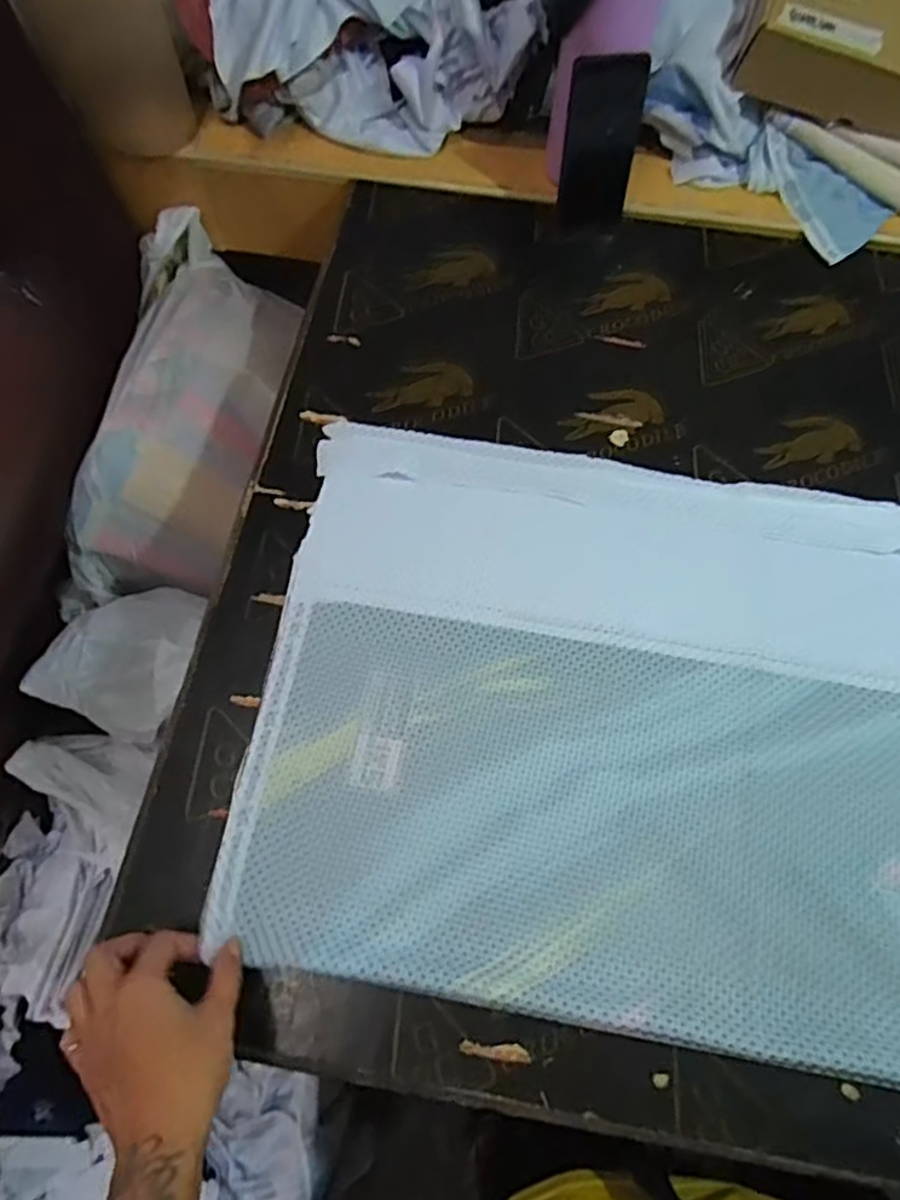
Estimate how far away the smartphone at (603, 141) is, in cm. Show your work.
Edge pixels: (613, 54), (590, 227)
Real size across the view ≈ 18.6 cm
Size in pixels = √((613 − 590)² + (227 − 54)²) = 175 px
Focal length ≈ 670 px
Depth = focal length × real size / size in pixels = 670 × 18.6 / 175 = 71.2 cm
